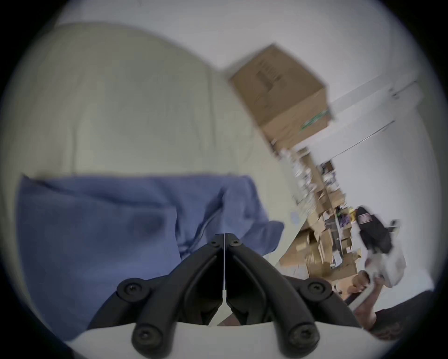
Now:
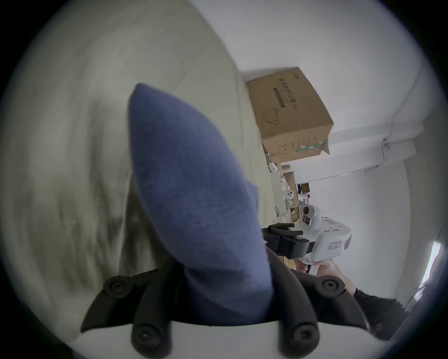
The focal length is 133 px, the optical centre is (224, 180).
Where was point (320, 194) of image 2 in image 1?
[346, 168]
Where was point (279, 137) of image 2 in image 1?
[276, 120]
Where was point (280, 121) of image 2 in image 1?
[271, 104]
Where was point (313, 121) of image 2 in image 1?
[304, 92]
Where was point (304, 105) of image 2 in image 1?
[291, 79]
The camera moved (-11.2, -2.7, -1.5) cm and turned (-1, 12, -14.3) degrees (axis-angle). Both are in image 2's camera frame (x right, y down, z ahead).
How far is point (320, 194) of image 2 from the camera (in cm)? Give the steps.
Same point in image 1: (346, 168)
Lens distortion: too large to triangulate
Depth by eye ≈ 258.8 cm
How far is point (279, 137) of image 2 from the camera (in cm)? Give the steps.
Same point in image 1: (276, 120)
Lens distortion: too large to triangulate
Depth by eye ≈ 76.0 cm
